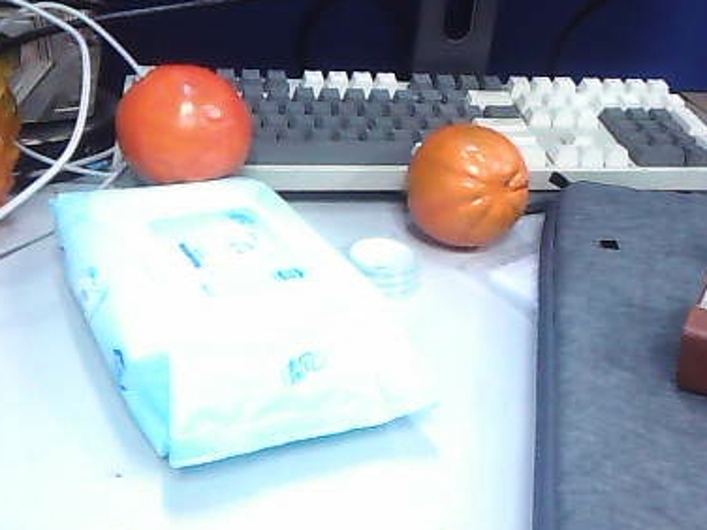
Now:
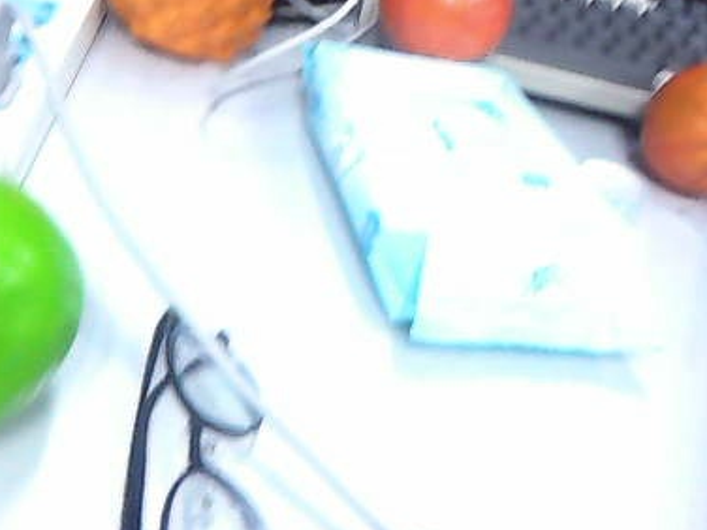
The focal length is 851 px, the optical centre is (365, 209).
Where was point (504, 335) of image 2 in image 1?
[274, 436]
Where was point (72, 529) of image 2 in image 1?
out of view
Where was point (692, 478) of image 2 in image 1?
[488, 525]
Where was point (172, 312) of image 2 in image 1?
out of view
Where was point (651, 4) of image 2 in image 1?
[400, 86]
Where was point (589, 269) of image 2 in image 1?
[346, 346]
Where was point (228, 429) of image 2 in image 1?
out of view
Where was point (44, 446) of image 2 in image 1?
out of view
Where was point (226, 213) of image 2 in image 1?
out of view
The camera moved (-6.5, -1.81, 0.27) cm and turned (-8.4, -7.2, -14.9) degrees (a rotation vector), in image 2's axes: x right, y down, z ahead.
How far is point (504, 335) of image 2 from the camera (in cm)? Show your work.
Same point in image 1: (274, 436)
Lens distortion: small
Corrected for the turn = (274, 436) rotated by (8.4, 7.2, 14.9) degrees = (344, 290)
Shift in x = 344 - 504 = -160 px
Pixels from centre = 344 - 365 = -21 px
Depth = (focal length × move right - pixels from centre × move ahead) / shift = (851 × (-6.5) - (-21) × 0.27) / (-160) = (-5531.5 - (-5.67)) / (-160) = -5525.83 / (-160) = 34.5 cm
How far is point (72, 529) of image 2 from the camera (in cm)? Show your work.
Same point in image 1: out of view, so can't triangulate
Depth ≈ 25.3 cm
